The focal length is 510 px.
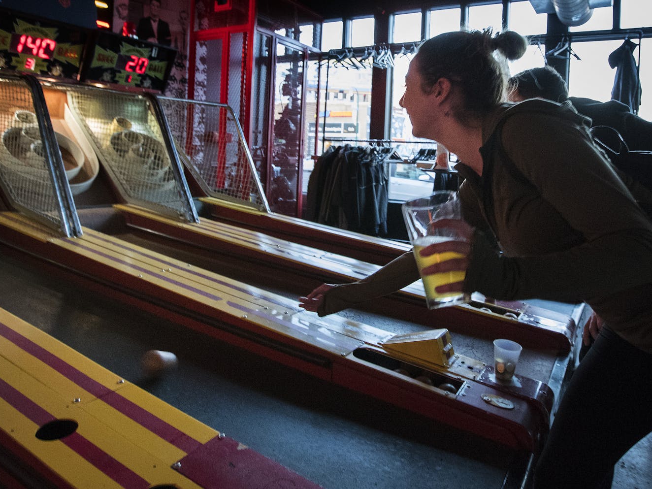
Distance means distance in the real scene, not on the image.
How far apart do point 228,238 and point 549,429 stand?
2.70 m

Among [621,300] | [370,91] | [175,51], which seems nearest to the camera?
[621,300]

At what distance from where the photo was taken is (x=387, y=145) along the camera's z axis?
698 cm

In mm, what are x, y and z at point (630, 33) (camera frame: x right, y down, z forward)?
(2911, -2023, 4943)

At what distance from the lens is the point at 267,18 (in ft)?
21.2

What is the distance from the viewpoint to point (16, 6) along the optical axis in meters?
4.75

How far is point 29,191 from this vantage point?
12.7 ft

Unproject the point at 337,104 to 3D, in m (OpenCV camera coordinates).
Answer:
(0.16, -2.07, 7.61)

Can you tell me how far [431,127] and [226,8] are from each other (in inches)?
236

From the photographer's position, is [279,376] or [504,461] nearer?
[504,461]

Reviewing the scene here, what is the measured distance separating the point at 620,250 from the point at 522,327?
1.86 meters

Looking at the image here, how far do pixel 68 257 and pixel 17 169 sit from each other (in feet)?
4.31

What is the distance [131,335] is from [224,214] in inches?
101

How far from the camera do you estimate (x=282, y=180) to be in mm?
7133

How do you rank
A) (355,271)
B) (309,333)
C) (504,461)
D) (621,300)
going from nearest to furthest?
(621,300) < (504,461) < (309,333) < (355,271)

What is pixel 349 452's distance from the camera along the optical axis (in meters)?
1.59

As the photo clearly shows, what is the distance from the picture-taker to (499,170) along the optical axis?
106 centimetres

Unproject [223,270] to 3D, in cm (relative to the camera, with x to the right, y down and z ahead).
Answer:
(-72, 18, 360)

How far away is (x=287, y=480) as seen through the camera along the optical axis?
50.5 inches

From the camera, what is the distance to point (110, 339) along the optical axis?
2352mm

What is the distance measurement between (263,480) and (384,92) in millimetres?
6601

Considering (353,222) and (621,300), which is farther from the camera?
(353,222)

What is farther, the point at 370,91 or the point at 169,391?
the point at 370,91
